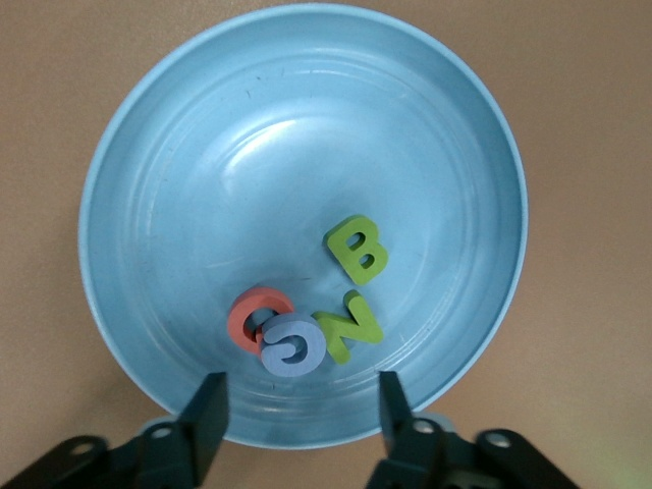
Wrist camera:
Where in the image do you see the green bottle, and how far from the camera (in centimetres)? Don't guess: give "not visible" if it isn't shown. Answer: not visible
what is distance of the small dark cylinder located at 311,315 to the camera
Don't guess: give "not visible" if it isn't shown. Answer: not visible
Is the blue plate located at 204,152 set back farther from the camera than point 348,387? Don't guess: give "not visible" if it isn't shown. Answer: no
How far off is point 363,358 from whoever took this picture? Answer: around 21.2 centimetres
